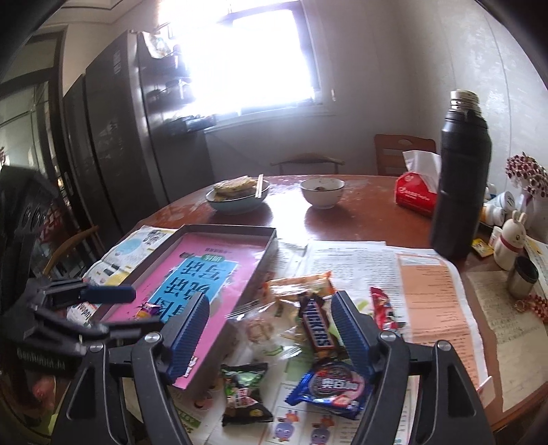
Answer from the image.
Operator: Which side of centre would the red tissue box at (414, 193) appear on in a copy of this photo wrongly mirrored left-to-right once, right or left? Return JSON.
Robot: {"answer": "left"}
Operator: A gripper starting at the camera moves straight at a fixed speed. Which of the black-green packet at (245, 394) or the orange packet at (301, 282) takes less time to reach? Return JSON.
Robot: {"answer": "the black-green packet"}
Operator: Suppose the image is mirrored so that its left and right trade places. Is the red packet at (382, 306) then on the right or left side? Return JSON.
Robot: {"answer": "left"}
